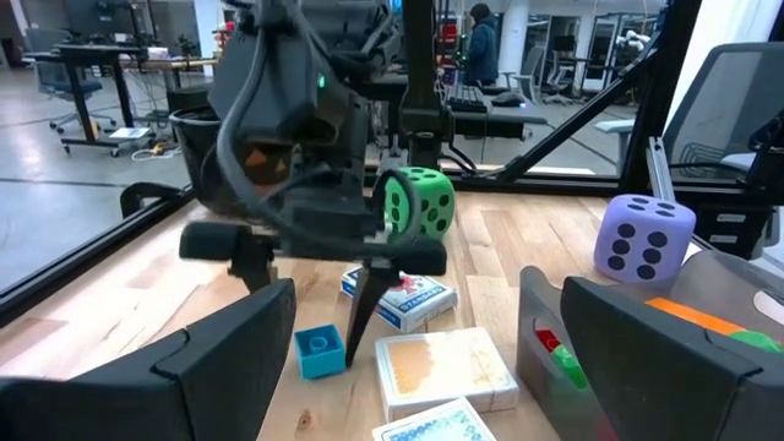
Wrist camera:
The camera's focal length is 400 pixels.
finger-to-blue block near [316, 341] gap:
22.6 cm
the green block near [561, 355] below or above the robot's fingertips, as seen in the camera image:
below
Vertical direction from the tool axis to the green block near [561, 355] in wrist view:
down
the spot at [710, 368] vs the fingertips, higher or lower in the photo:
lower
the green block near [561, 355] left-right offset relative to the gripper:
right by 9.5 cm
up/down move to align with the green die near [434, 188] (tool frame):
down by 6.9 cm
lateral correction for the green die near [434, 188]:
right
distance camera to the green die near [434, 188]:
48.4 cm
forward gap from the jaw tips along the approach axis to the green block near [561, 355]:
11.1 cm
